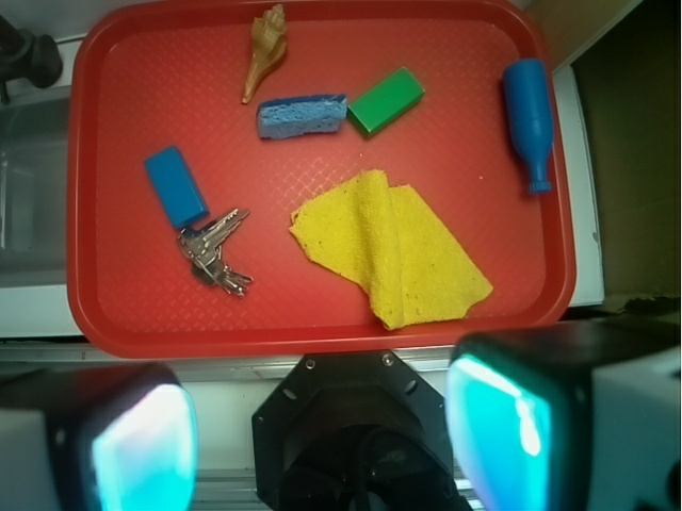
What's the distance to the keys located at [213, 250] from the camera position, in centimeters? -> 27.8 centimeters
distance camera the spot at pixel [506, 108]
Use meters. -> 0.297 meters
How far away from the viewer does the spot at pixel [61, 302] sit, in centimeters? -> 28.2 centimeters
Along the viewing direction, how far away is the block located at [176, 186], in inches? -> 10.9 inches
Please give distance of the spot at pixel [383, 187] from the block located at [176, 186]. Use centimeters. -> 16.2 centimeters
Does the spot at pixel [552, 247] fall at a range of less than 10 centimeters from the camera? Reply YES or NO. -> NO
